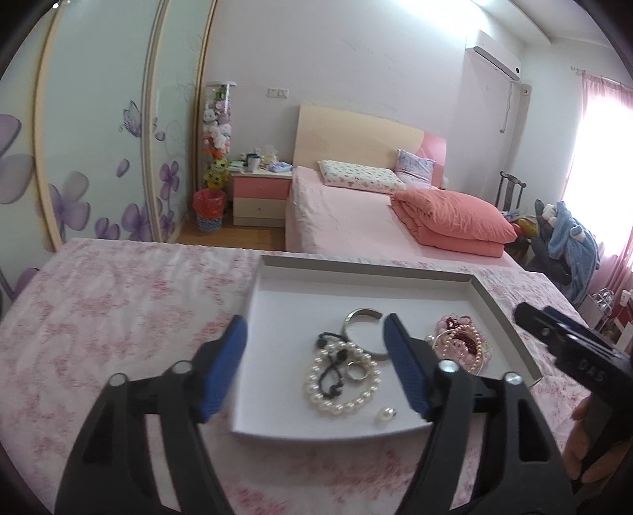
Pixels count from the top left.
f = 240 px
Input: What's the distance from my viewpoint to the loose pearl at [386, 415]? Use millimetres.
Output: The distance from the camera to the loose pearl at [386, 415] is 167 mm.
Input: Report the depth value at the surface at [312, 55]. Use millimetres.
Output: Seen from the camera, the surface at [312, 55] lies at a depth of 1522 mm.
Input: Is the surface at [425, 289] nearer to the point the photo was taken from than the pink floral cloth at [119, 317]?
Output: no
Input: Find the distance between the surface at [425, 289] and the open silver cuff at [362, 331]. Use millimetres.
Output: The distance from the surface at [425, 289] to the open silver cuff at [362, 331] is 134 mm.
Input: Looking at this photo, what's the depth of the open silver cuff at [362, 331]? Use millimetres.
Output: The estimated depth of the open silver cuff at [362, 331] from the camera is 253 mm.
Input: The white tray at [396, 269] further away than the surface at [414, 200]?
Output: no
